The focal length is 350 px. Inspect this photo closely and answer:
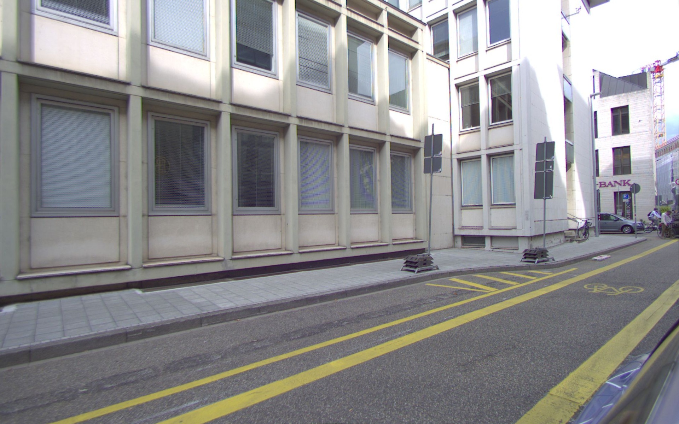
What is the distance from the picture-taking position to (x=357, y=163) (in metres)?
12.2

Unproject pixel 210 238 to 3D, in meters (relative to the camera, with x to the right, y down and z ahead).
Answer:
(-3.03, 0.72, 8.58)

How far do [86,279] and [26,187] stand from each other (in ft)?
6.43

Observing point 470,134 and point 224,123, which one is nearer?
point 224,123

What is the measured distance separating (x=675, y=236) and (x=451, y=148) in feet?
53.0

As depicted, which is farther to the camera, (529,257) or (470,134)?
(470,134)

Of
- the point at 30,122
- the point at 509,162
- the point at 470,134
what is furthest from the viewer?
the point at 470,134

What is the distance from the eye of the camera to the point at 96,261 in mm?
7115

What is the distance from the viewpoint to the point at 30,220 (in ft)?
21.4

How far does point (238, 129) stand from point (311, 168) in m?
2.47

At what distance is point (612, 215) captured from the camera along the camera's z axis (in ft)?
91.6

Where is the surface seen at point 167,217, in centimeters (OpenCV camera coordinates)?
(-380, 21, 798)

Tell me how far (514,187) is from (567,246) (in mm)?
3957

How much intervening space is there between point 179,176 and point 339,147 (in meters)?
5.30

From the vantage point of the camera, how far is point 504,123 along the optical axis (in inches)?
558

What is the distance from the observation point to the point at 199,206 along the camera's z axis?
8.44 meters

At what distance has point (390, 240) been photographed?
12.1m

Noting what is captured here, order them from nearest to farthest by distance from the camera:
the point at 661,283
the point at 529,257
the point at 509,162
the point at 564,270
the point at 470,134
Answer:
the point at 661,283
the point at 564,270
the point at 529,257
the point at 509,162
the point at 470,134

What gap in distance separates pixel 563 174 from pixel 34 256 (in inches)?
766

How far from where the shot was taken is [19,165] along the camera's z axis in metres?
6.37

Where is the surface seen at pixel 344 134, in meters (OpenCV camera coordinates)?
(0.29, -2.20, 10.98)

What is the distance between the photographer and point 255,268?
9.15 meters

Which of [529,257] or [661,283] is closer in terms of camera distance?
[661,283]
